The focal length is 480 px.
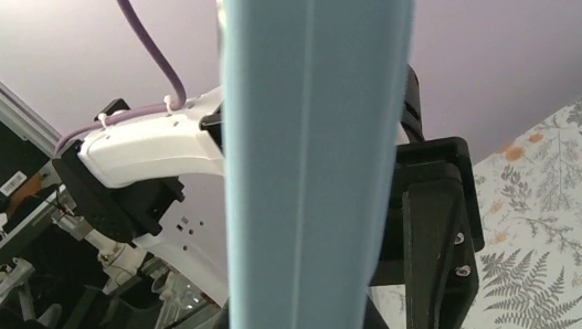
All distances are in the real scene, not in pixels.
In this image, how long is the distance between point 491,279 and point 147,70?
23.98 inches

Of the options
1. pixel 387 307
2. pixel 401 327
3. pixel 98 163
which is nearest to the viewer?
pixel 98 163

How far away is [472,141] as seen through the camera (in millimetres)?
824

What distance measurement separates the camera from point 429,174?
0.193m

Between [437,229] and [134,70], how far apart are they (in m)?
0.714

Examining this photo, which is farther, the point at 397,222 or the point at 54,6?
the point at 54,6

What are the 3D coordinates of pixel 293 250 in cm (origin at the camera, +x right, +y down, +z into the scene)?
(0.0, 1.0, 5.7)

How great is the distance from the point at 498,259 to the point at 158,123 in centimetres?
46.2

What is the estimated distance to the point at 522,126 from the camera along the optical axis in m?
0.803

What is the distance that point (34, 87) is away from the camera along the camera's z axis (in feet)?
2.682

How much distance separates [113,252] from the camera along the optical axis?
4.972ft

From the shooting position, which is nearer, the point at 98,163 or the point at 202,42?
the point at 98,163

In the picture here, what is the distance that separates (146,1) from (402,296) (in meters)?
0.590

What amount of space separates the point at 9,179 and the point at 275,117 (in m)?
1.050

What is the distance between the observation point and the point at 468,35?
734mm

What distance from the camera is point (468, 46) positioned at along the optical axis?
742 millimetres

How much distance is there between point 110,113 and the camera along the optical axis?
0.465 metres

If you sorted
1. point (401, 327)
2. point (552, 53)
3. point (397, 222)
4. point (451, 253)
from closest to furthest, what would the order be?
point (451, 253) → point (397, 222) → point (401, 327) → point (552, 53)

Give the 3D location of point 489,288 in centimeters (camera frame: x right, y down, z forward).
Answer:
(24.5, 15.2, 59.0)

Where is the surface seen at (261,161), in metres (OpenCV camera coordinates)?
(-0.003, 0.000, 0.051)

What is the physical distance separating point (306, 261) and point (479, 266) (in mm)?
631

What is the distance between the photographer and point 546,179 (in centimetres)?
64.6

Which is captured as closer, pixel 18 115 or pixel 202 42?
pixel 202 42
